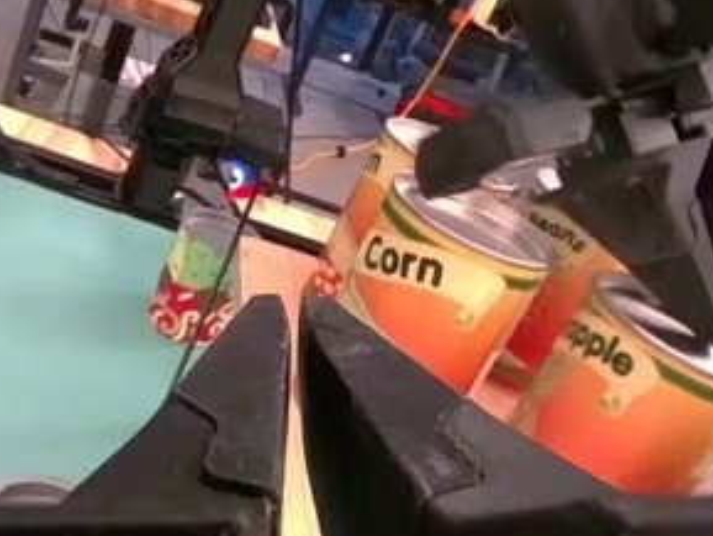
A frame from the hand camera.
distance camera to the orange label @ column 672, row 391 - 0.324m.
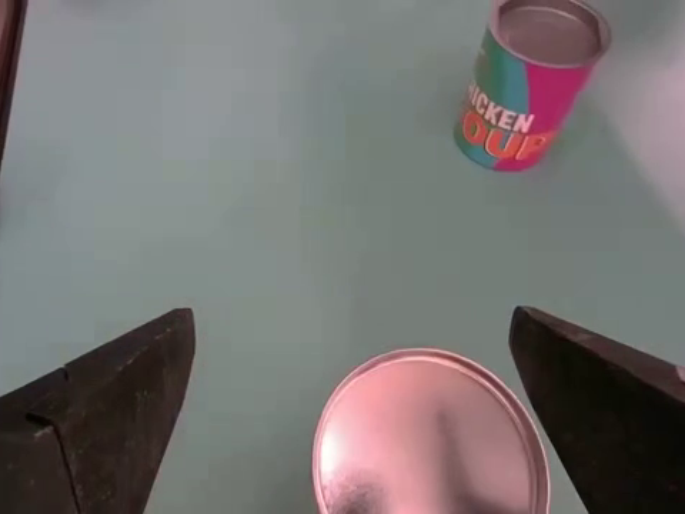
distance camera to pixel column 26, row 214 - 0.298m.
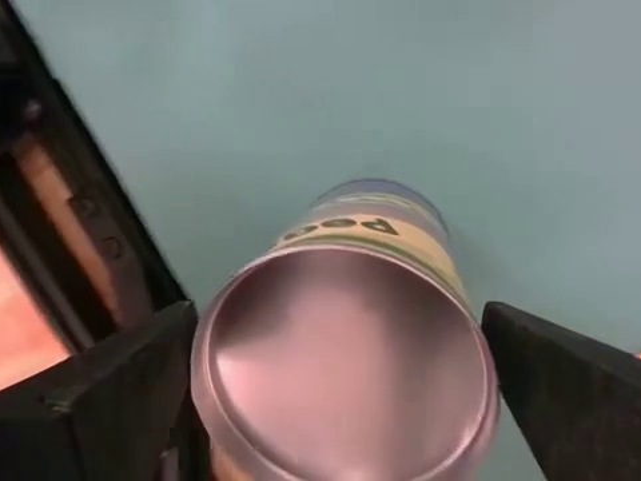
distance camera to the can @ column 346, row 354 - 0.090m.
